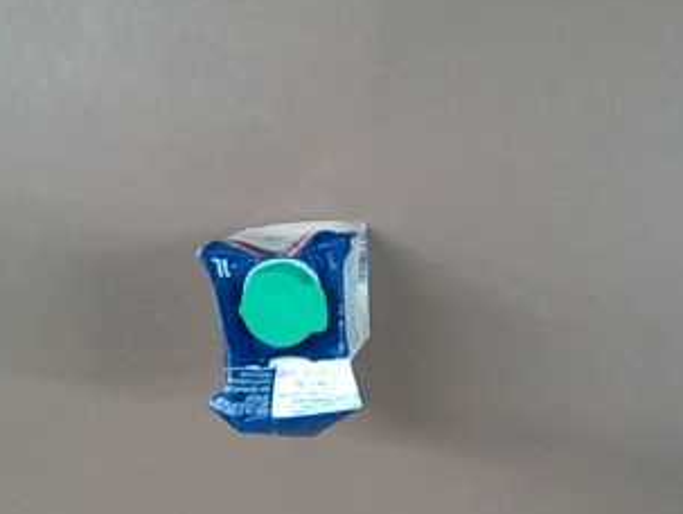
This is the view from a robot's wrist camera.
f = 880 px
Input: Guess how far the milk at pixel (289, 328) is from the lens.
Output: 33.5 cm
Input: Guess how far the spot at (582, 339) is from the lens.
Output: 52.5 cm
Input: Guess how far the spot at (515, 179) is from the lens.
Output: 52.2 cm
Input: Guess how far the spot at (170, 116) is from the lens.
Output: 52.9 cm
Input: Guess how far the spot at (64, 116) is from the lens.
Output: 53.3 cm
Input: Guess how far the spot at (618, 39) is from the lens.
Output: 51.4 cm
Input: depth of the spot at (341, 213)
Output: 52.8 cm
